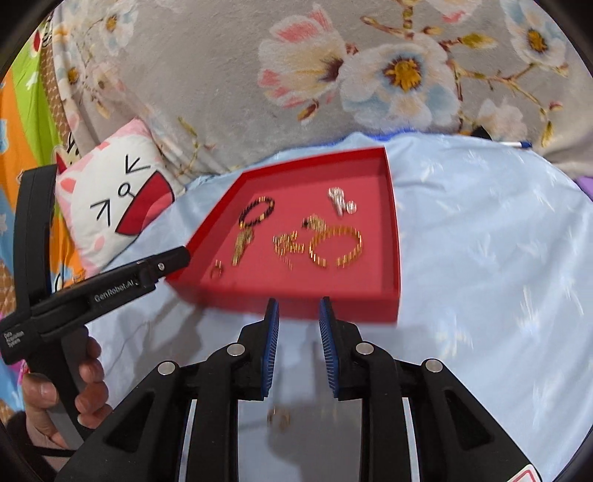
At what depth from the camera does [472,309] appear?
0.495 feet

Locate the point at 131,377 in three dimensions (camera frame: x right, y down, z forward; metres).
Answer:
(-0.203, 0.156, 0.189)

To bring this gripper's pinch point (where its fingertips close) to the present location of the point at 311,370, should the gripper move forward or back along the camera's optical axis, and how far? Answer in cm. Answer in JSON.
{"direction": "forward", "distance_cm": 3.6}

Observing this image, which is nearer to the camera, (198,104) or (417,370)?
(417,370)

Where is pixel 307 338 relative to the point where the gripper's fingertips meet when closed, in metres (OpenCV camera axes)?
(0.007, 0.040, 0.058)

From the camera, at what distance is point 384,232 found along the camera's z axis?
0.243m

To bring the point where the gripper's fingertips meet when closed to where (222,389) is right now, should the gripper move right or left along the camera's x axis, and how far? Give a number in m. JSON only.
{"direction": "left", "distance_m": 0.024}

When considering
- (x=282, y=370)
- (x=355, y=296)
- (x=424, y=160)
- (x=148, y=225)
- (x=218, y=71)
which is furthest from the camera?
(x=148, y=225)

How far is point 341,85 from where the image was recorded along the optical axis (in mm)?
327

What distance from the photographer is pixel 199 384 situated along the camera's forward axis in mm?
61

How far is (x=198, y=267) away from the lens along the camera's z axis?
28.1 centimetres

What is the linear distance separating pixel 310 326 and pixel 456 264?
15.6cm

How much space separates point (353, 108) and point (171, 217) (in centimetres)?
43.9

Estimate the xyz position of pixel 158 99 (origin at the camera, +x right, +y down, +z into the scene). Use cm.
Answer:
(-34.0, -36.2, 39.0)

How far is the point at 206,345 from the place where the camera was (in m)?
0.208

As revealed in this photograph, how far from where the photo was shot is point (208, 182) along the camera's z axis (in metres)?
0.531

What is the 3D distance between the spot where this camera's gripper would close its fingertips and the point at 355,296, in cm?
4.3

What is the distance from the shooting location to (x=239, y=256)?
0.957ft

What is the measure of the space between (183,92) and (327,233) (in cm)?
44.8

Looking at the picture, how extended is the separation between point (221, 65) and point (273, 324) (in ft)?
1.536

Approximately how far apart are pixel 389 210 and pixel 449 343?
17.2 cm

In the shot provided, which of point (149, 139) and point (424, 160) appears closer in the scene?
point (424, 160)

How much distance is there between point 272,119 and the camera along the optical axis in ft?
1.372

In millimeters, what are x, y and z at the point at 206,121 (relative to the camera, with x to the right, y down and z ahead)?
(-208, -291, 436)

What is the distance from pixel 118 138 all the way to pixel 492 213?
0.816 metres

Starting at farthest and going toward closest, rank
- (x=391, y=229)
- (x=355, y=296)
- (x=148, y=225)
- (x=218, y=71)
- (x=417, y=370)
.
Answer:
(x=148, y=225) → (x=218, y=71) → (x=391, y=229) → (x=355, y=296) → (x=417, y=370)
